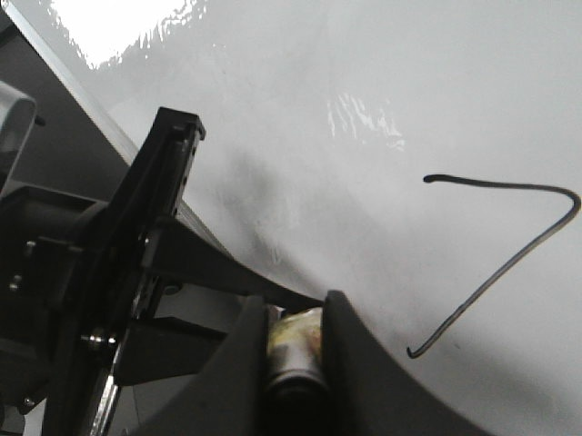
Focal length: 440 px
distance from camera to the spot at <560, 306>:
7 in
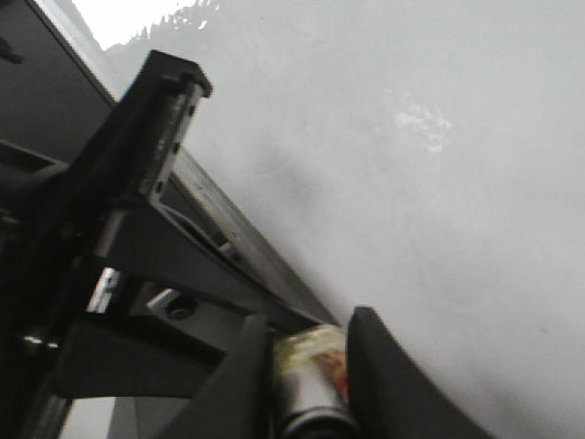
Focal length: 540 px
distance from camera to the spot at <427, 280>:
9 in
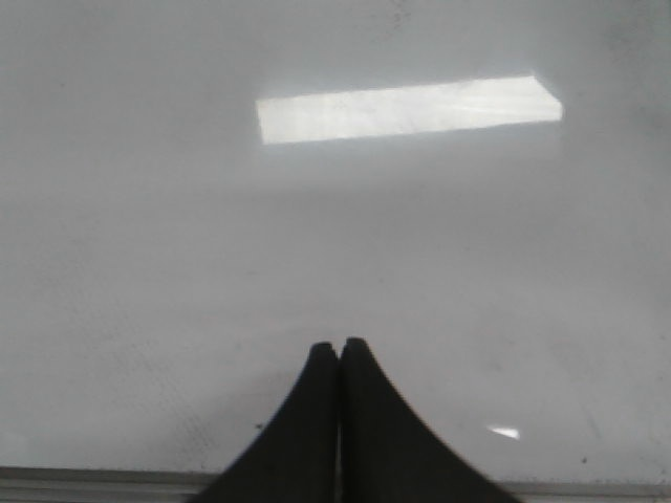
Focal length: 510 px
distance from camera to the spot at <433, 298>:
6 in
